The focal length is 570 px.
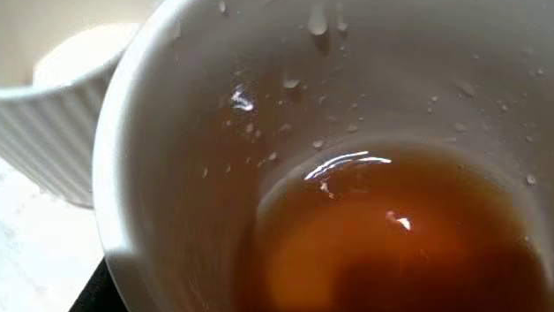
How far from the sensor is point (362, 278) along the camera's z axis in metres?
0.102

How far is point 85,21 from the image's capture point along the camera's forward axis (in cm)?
25.7

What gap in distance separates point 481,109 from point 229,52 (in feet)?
0.135

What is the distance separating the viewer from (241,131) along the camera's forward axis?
0.088m

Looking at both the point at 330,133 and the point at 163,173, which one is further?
the point at 330,133

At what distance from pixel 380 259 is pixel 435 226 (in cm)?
1.2

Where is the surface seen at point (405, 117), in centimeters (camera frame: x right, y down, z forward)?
(2.2, -0.7, 9.7)

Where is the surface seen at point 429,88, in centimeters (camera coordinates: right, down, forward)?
(2.5, -1.1, 9.1)

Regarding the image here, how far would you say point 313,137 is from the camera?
100 millimetres

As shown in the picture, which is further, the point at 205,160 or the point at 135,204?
the point at 205,160

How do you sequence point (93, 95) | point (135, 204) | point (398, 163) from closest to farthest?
point (135, 204)
point (398, 163)
point (93, 95)

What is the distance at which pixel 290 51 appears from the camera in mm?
83

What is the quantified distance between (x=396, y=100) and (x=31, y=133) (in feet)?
0.470

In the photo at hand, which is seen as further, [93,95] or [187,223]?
[93,95]

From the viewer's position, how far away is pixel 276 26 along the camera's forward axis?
79 millimetres

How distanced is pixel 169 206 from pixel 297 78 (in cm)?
2.9

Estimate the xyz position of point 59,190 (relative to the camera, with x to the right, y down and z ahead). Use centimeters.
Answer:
(-8.9, 1.5, 24.6)

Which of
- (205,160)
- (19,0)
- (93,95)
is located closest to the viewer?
(205,160)

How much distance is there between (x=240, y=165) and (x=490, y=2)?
1.75 inches

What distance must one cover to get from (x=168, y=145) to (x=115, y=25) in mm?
204

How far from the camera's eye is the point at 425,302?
0.098 meters

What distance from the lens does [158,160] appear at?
0.228ft

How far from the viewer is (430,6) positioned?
7.8 cm
